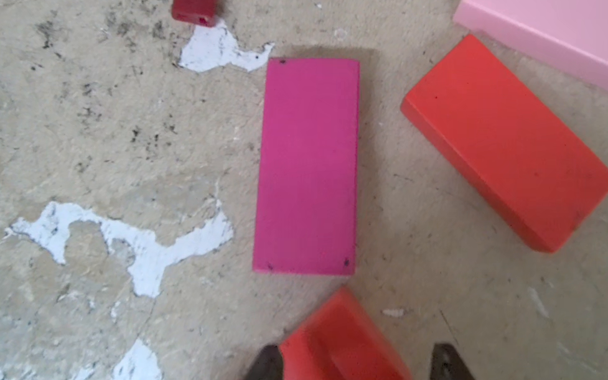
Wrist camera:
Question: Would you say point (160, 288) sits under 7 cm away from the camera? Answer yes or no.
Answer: No

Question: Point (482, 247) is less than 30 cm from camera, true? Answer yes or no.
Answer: Yes

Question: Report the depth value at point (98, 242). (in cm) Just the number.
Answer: 14.5

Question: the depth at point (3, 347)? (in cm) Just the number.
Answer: 14.5

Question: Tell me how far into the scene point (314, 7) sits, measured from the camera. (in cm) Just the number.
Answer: 14.3

